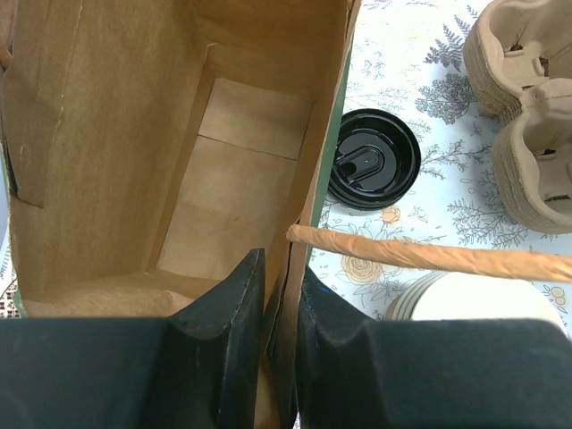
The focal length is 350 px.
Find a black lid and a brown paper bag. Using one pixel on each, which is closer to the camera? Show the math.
Black lid: at (376, 165), depth ≈ 33.0 cm
Brown paper bag: at (165, 122), depth ≈ 25.5 cm
Compare the depths: 25.5 < 33.0
Closer to the camera: brown paper bag
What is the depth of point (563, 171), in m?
0.310
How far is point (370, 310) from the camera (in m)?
0.329
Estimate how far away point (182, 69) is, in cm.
25.9
